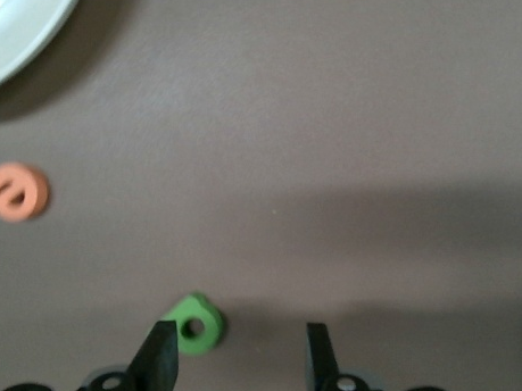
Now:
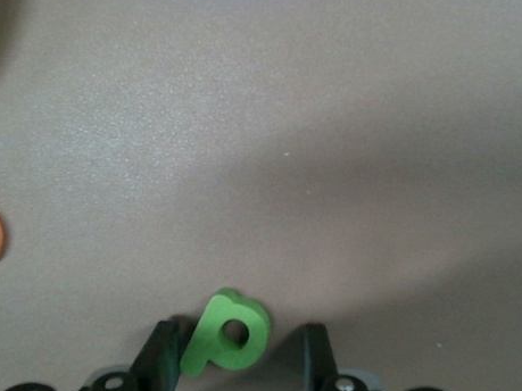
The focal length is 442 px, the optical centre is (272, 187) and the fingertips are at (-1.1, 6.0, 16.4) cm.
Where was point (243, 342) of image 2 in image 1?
[199, 335]
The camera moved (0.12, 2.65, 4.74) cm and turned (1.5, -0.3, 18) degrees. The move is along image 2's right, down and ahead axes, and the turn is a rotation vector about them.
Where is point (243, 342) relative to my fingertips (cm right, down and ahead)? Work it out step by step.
Same point in image 1: (199, 335)
Lens distortion: small
With the camera's turn undone = (199, 335) rotated by (-1.5, 0.3, -18) degrees = (252, 363)
Disparity in y = 363 - 342 = 21 px
Pixels from centre = 363 - 187 = 176 px
Depth = (focal length * move down - pixels from centre * move ahead) / disparity = (442 * 2.65 - 176 * 4.74) / 21 = (1171.3 - 834.24) / 21 = 337.06 / 21 = 16.1 cm
Right of the camera = (x - centre x) * depth / focal length = (243 - 272) * 16.1 / 442 = -1.1 cm
Down from the camera = (y - centre y) * depth / focal length = (342 - 187) * 16.1 / 442 = 5.6 cm
Offset = (right, down, depth) - fingertips = (-1.1, 5.6, 16.1) - (-1.1, 6.0, 16.4) = (0.0, -0.4, -0.3) cm
Is that point where the fingertips would close? yes
